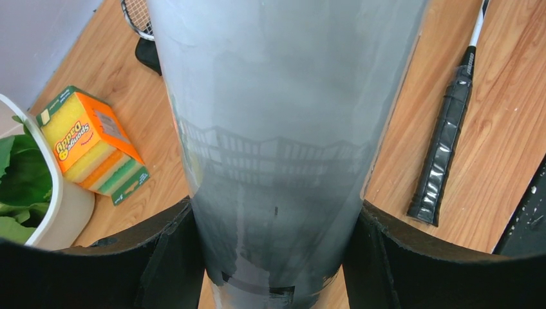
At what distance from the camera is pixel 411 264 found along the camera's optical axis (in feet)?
0.214

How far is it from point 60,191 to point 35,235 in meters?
0.055

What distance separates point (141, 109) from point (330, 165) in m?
0.429

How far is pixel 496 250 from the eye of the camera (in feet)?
0.864

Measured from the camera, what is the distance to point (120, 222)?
391 millimetres

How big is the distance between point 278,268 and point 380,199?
0.782 feet

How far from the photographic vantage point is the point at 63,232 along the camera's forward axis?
0.363 metres

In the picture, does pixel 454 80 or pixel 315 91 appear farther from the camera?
pixel 454 80

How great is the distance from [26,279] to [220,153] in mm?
42

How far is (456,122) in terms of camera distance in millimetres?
280

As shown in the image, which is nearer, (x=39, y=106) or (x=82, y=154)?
(x=82, y=154)

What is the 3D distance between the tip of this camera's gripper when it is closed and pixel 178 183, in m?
0.268

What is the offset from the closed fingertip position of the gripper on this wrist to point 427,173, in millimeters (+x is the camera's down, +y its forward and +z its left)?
(-1, 128, -151)

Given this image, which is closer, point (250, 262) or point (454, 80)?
point (250, 262)

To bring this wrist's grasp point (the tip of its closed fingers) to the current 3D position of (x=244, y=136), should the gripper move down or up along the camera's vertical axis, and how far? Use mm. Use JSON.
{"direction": "up", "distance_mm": 22}

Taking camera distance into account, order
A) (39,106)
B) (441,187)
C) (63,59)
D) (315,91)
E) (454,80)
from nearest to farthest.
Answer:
1. (315,91)
2. (441,187)
3. (454,80)
4. (39,106)
5. (63,59)

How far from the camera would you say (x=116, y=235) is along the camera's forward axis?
81 mm

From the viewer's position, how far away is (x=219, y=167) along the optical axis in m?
0.073

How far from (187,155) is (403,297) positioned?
0.068 m

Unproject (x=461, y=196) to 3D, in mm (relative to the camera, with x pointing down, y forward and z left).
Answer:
(40, 283, -189)

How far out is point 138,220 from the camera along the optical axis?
0.384 metres

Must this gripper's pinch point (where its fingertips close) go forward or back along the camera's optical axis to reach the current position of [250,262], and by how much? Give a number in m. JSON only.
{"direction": "back", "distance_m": 0.056}

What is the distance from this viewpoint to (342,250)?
0.105 metres

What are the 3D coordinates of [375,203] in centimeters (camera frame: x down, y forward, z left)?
(5.1, 30.5, -10.6)

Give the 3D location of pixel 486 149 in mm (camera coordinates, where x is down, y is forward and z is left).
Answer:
(-8, 286, -217)

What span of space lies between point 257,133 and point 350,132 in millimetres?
23

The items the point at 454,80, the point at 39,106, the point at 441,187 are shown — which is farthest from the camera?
the point at 39,106
